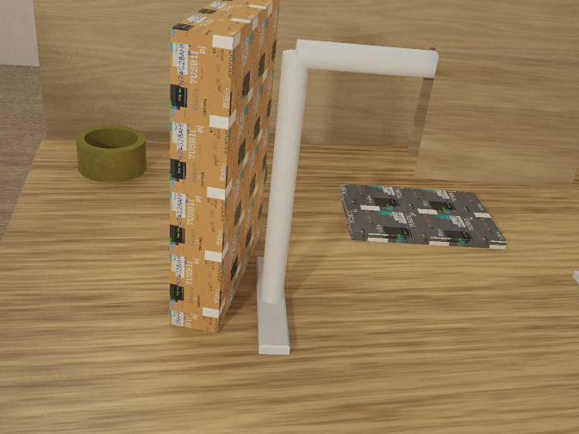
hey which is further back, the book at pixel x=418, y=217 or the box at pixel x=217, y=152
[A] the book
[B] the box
[A] the book
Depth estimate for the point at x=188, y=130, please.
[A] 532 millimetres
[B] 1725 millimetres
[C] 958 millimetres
[A] 532 millimetres
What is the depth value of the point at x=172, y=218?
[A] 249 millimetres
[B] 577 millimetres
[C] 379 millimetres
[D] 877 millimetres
[B] 577 millimetres
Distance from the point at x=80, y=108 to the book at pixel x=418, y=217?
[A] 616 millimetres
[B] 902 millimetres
[A] 616 millimetres
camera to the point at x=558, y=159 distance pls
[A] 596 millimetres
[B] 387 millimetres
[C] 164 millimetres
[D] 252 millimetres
[A] 596 millimetres
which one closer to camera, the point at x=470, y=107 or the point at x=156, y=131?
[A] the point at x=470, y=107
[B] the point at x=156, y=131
[A] the point at x=470, y=107
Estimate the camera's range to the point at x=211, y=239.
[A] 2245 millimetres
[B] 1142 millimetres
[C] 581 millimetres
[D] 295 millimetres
[C] 581 millimetres
